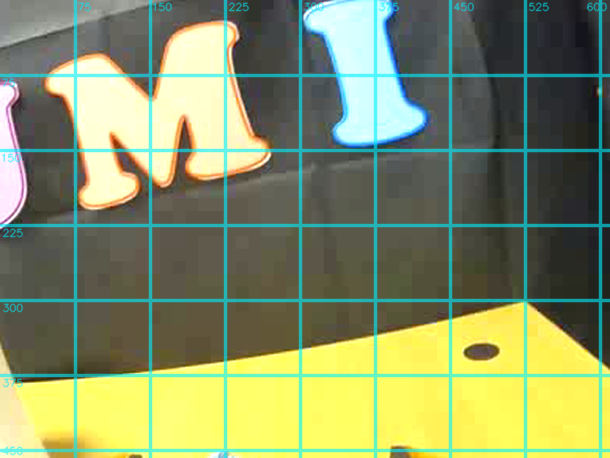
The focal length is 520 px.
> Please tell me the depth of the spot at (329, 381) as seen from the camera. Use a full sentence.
Measured from the camera, the spot at (329, 381) is 69.5 cm away.
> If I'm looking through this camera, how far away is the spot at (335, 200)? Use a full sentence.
The estimated depth of the spot at (335, 200) from the camera is 84.5 cm.
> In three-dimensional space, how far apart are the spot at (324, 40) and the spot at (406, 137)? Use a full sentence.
A string stretched from the spot at (324, 40) to the spot at (406, 137) would measure 22.7 cm.
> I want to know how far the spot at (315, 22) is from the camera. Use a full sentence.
The scene depth at the spot at (315, 22) is 80.9 cm.
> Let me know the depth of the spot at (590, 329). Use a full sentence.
The depth of the spot at (590, 329) is 92.2 cm.
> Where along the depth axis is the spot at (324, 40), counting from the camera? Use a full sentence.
From the lens, the spot at (324, 40) is about 81.4 cm away.
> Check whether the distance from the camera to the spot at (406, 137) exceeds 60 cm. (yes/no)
Yes.
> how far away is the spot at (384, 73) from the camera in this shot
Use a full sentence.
Judging by eye, the spot at (384, 73) is 82.8 cm from the camera.
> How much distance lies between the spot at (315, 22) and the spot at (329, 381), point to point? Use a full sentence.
Taking depth into account, the spot at (315, 22) and the spot at (329, 381) are 64.2 cm apart.
